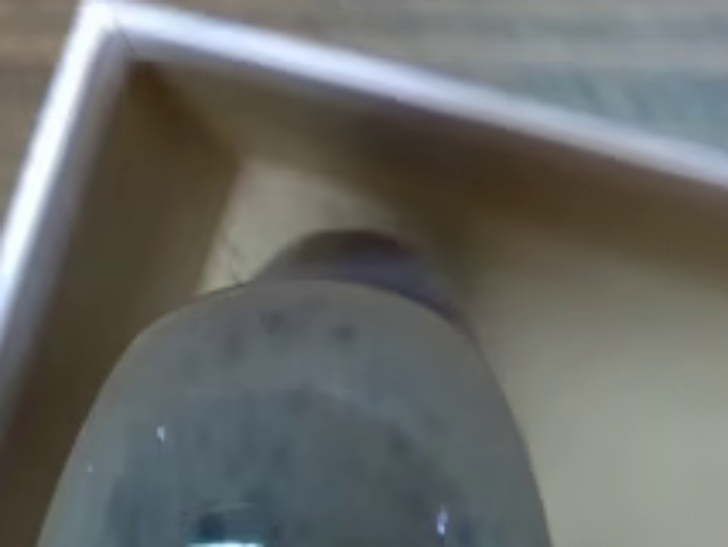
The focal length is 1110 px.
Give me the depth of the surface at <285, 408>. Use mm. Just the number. 95
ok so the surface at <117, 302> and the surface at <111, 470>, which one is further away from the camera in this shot surface at <117, 302>
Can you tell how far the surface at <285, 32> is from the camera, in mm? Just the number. 233
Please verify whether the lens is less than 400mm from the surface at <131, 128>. Yes
